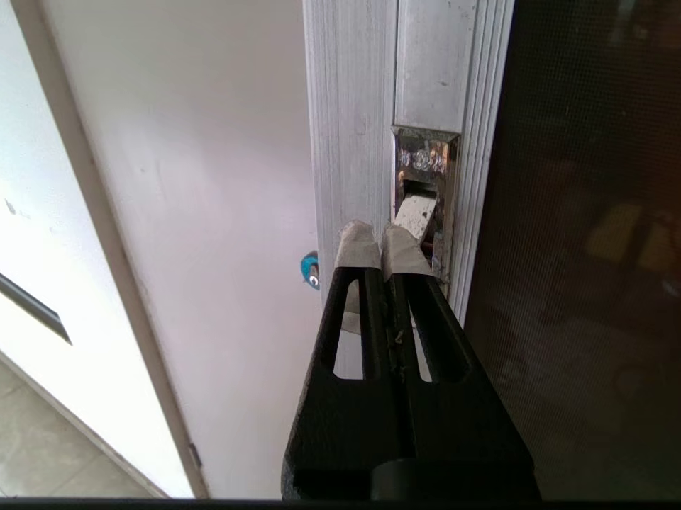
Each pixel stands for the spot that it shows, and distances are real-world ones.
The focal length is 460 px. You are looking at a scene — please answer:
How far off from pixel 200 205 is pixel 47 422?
5.379ft

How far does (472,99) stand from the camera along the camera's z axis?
0.513 feet

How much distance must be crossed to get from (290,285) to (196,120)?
0.25 meters

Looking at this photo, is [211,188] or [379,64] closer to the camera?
[379,64]

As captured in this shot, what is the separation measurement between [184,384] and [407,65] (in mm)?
1036

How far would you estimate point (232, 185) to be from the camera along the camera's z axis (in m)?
0.61

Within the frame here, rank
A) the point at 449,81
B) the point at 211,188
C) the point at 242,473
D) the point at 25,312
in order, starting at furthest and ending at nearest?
the point at 25,312
the point at 242,473
the point at 211,188
the point at 449,81

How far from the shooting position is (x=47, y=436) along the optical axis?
1.74 metres

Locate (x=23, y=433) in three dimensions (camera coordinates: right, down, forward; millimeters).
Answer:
(-1237, 695, 1759)

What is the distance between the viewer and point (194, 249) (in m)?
0.74

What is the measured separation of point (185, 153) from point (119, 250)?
36.8 cm

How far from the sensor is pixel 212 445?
1.13m

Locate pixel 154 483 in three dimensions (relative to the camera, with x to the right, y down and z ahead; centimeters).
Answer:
(-61.7, 75.7, 150.0)

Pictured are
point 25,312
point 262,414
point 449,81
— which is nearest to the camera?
point 449,81

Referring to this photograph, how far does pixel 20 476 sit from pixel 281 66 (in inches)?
73.67

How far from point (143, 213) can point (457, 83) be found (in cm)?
73.5

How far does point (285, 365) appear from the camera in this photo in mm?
741

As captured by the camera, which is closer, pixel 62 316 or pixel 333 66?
pixel 333 66

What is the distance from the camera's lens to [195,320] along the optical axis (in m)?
0.86

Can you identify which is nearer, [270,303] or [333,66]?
[333,66]

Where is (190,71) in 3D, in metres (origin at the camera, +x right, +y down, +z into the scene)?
(-0.182, -0.223, 0.554)

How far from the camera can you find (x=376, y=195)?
0.639 ft

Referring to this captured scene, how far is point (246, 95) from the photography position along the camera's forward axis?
51.8 centimetres
